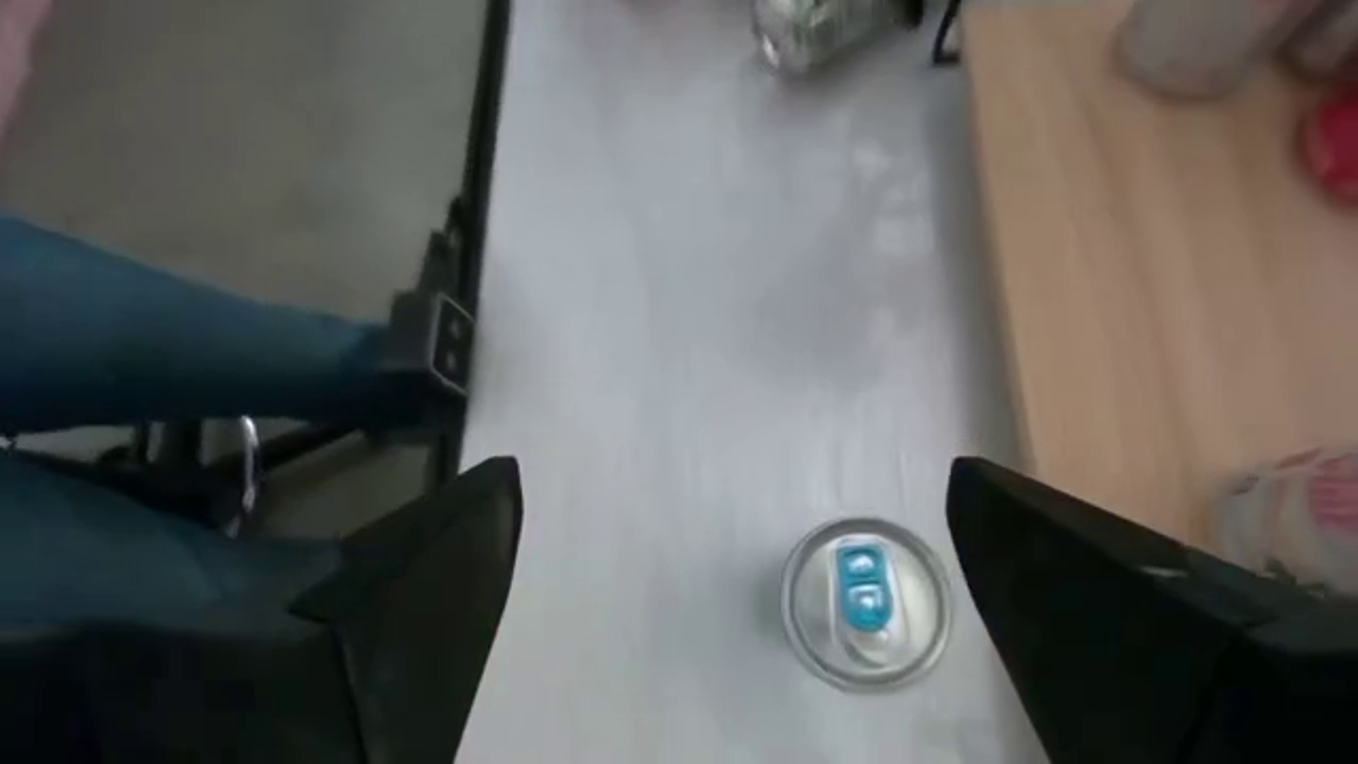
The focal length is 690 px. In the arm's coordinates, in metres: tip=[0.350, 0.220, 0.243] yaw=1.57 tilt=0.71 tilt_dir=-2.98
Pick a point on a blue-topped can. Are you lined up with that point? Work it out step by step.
Blue-topped can: pixel (864, 580)
Going straight down, the gripper lands at: (770, 581)
Gap right in the image: about 0.030 m
Gap up in the image: about -0.007 m
Image right, in the arm's axes = (cos(yaw), sin(yaw)) = (cos(1.57), sin(1.57)) = (0.001, 1.000)
Image up, in the arm's axes = (-sin(yaw), cos(yaw)) = (-1.000, 0.001)
Move = gap right * image right + gap up * image up = 0.030 * (0.001, 1.000) + (-0.007) * (-1.000, 0.001) = (0.007, 0.030) m
Target = tip + move = (0.350, 0.220) + (0.007, 0.030) = (0.357, 0.250) m
Distance to move = sqrt(0.007^2 + 0.030^2) = 0.031 m
Lined up (within 0.02 m)? 0.031 >= 0.02, so no
